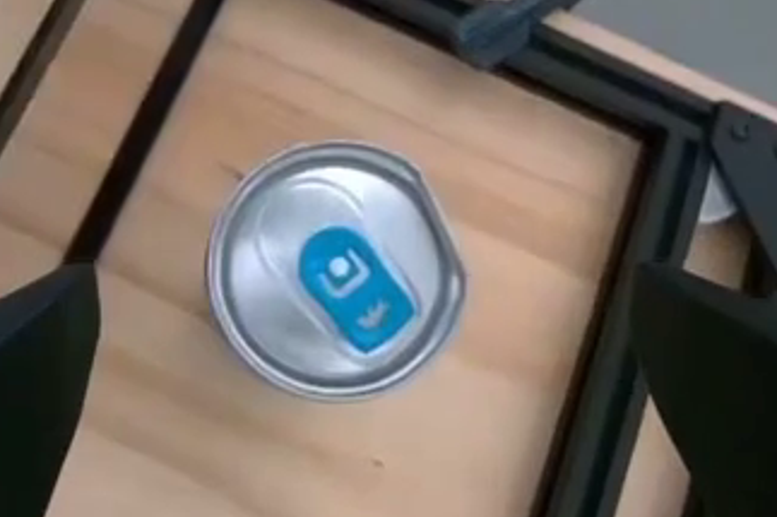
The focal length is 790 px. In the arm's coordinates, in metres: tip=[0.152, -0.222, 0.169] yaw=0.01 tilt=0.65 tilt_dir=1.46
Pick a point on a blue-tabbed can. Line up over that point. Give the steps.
Blue-tabbed can: at (335, 299)
Spot straight below the gripper: (331, 322)
Error right in the image: about 0.001 m
Error up in the image: about 0.005 m
Image right, in the arm's axes = (cos(yaw), sin(yaw)) = (cos(0.01), sin(0.01)) = (1.000, 0.010)
Image up, in the arm's axes = (-sin(yaw), cos(yaw)) = (-0.010, 1.000)
Move = error right * image right + error up * image up = 0.001 * (1.000, 0.010) + 0.005 * (-0.010, 1.000) = (0.001, 0.005) m
Target = tip + move = (0.152, -0.222) + (0.001, 0.005) = (0.153, -0.217) m
Distance to move = sqrt(0.001^2 + 0.005^2) = 0.005 m
Lined up before moving (within 0.02 m)? 0.005 < 0.02, so yes
